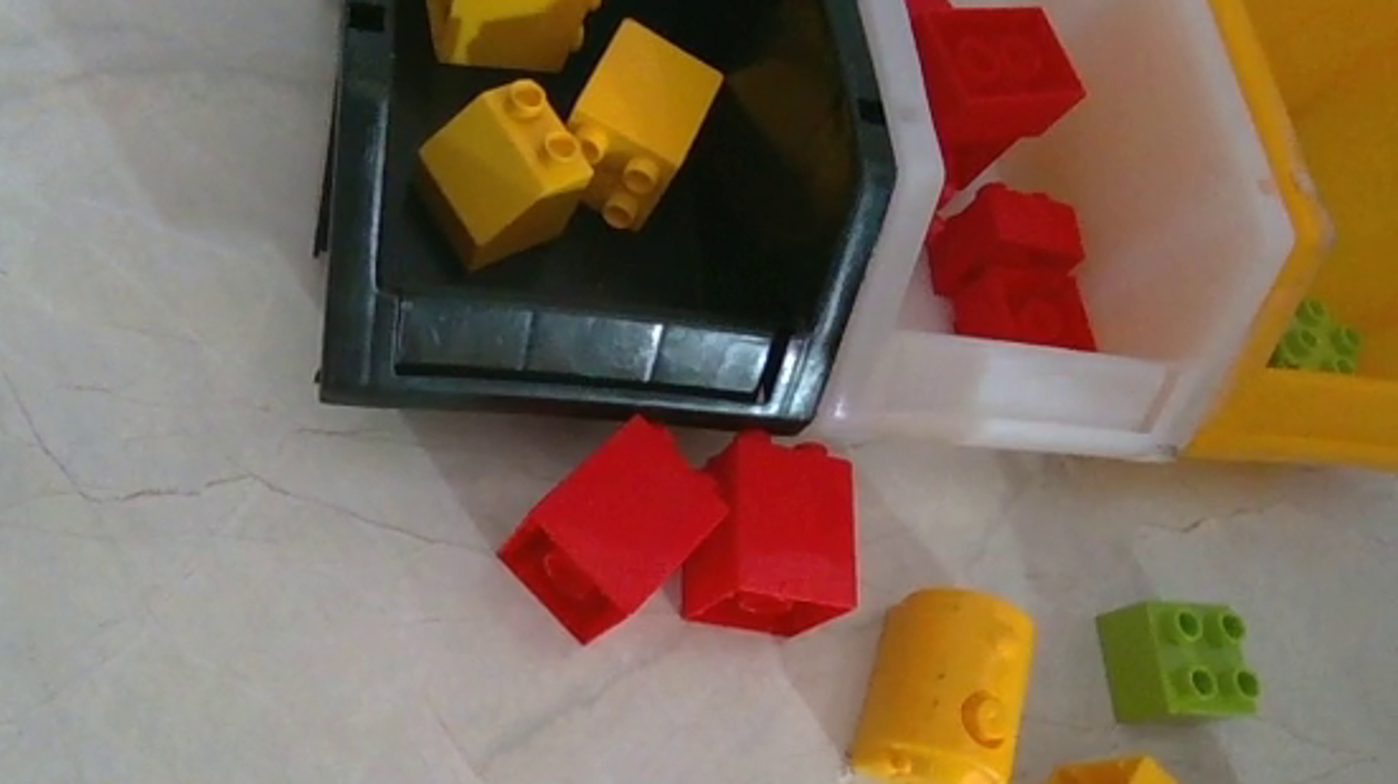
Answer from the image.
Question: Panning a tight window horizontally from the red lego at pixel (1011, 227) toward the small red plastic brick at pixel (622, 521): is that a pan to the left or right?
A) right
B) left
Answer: B) left

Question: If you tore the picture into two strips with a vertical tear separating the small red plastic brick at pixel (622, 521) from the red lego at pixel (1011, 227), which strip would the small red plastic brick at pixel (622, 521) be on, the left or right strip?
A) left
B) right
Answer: A) left

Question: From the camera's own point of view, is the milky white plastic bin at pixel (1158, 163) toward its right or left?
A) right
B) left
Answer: A) right

